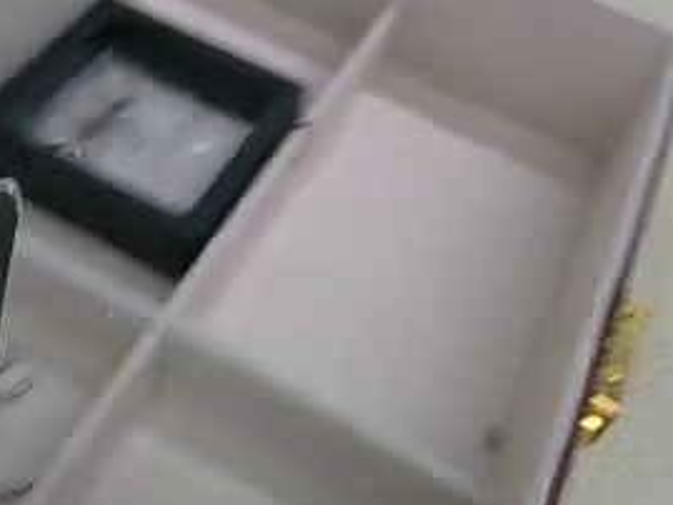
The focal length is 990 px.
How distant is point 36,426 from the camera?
21.8cm

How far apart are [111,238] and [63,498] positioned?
7.2 centimetres

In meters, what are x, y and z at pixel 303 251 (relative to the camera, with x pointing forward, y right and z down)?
(0.269, -0.009, -0.001)

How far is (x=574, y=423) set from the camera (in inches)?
7.64

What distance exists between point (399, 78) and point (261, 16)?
49 mm

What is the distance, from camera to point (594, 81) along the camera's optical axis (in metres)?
0.280

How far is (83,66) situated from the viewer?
278 mm

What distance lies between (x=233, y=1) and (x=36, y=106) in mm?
80

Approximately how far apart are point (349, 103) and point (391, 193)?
3.0 cm

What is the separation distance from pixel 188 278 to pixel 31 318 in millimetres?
42

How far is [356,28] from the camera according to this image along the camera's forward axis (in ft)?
0.987

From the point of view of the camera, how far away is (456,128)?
0.301 m

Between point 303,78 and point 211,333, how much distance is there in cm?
10.9

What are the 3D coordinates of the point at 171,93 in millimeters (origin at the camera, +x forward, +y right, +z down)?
(286, -49, -47)

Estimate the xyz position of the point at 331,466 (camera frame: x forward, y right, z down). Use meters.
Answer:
(0.225, -0.002, 0.046)

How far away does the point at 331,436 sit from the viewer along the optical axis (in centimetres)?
22.5

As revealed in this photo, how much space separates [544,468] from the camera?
184mm

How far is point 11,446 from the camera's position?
8.44 inches
